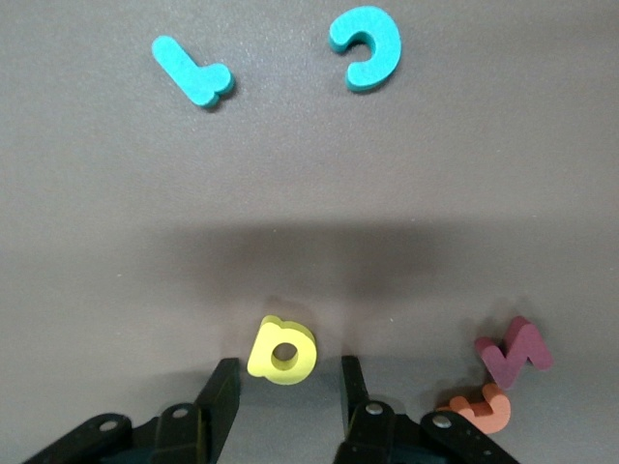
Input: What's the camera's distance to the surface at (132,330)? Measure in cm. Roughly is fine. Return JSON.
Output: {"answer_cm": 15}
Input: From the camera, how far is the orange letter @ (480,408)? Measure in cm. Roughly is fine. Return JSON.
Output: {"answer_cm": 16}
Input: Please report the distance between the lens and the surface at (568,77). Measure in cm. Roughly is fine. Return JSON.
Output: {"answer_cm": 13}
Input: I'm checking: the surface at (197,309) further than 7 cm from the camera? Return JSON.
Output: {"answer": true}
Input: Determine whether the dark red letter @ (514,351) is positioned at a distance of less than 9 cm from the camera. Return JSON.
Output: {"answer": false}
